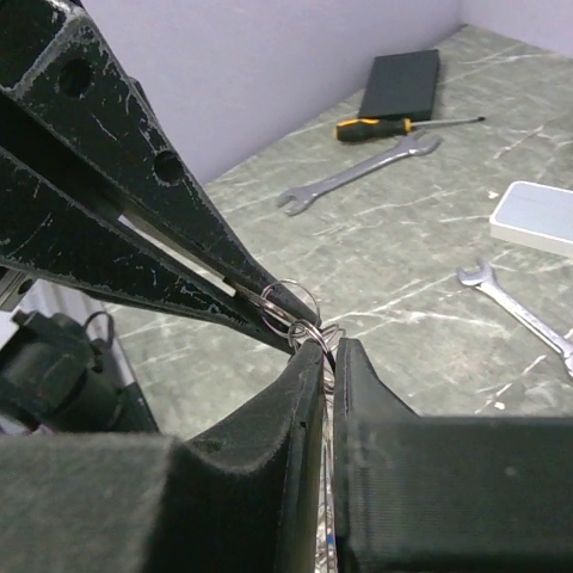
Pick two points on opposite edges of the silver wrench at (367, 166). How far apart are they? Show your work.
True size ≈ 22.0 cm
Edges: (281, 207), (434, 136)
Apparent size = √((434 − 281)² + (207 − 136)²) = 169 px
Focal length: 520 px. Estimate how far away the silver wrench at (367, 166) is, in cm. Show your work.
Depth = focal length × true size ÷ apparent size = 520 × 22.0 ÷ 169 = 67.7 cm
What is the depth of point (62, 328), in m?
0.431
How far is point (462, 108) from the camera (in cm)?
70.8
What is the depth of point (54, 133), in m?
0.102
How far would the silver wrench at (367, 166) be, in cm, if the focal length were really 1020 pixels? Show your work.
Depth = focal length × true size ÷ apparent size = 1020 × 22.0 ÷ 169 = 132.8 cm
